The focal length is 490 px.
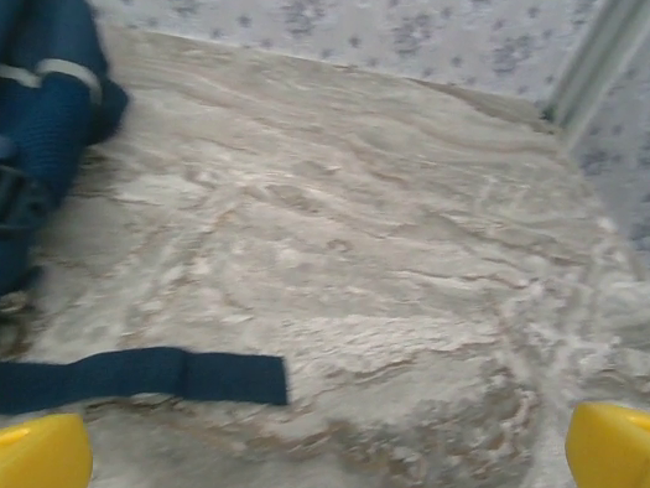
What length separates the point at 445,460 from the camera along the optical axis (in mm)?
219

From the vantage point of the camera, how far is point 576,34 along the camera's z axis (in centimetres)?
50.4

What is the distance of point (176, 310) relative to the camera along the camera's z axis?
247mm

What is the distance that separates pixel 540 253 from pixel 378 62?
0.933 feet

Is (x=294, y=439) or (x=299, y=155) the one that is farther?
(x=299, y=155)

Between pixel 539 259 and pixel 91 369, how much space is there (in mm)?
287

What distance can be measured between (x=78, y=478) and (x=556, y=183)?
423 millimetres

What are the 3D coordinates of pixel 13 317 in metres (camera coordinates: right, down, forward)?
(-0.148, 0.035, 0.226)

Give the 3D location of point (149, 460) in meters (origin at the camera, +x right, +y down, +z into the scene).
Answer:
(-0.071, 0.088, 0.194)

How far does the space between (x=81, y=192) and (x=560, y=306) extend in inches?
12.14

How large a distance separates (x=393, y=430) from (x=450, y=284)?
0.110 m

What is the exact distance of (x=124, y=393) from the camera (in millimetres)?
202

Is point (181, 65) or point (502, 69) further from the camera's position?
point (502, 69)

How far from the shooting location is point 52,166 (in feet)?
0.732

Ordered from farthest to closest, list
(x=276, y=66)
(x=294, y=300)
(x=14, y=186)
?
(x=276, y=66) → (x=294, y=300) → (x=14, y=186)

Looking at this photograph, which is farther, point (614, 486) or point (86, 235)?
point (86, 235)

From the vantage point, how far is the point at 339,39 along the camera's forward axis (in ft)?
1.648

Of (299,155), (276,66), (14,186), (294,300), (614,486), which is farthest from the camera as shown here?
(276,66)

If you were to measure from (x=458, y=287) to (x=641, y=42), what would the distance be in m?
0.402

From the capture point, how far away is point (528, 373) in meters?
0.264

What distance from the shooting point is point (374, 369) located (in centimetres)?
24.7

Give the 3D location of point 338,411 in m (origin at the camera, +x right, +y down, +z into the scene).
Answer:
(0.006, 0.079, 0.226)

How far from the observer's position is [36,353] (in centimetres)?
21.6
